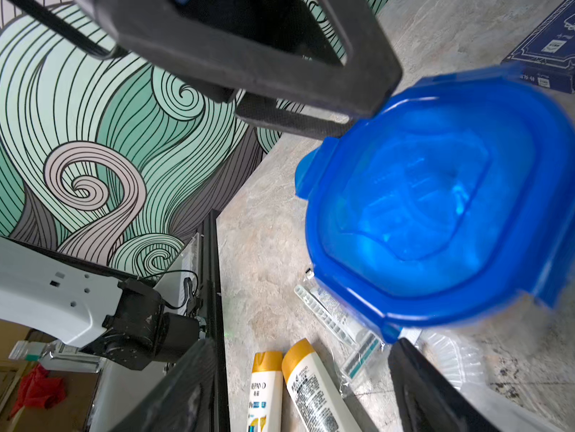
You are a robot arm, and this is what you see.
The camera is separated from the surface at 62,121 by 460 mm.
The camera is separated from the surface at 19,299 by 248 mm.
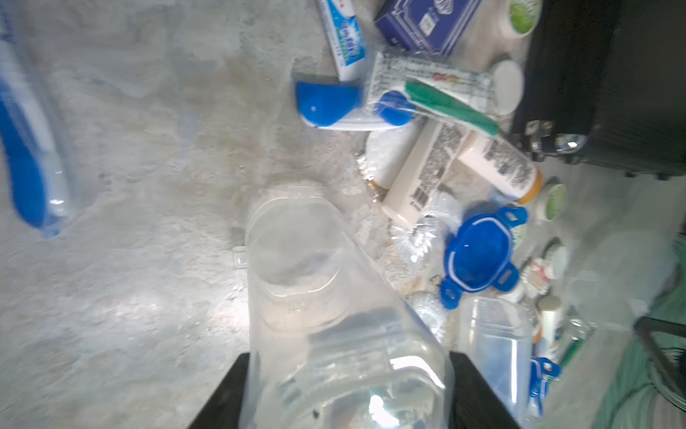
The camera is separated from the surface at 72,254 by 165 mm.
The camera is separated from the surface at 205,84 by 169 mm.
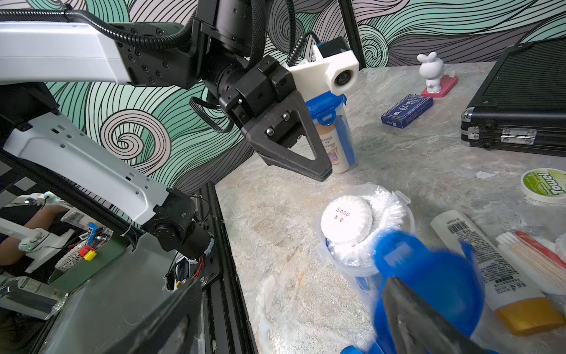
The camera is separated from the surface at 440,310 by 124 mm.
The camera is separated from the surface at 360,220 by 164 mm.
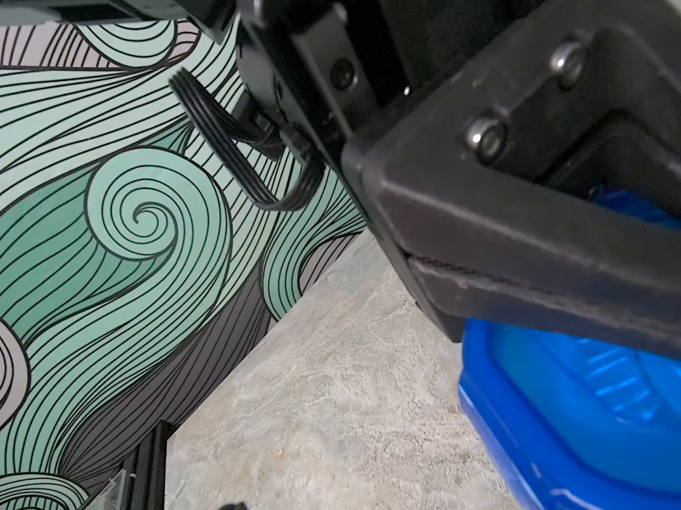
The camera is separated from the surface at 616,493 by 68 mm.
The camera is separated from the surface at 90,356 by 533 mm.
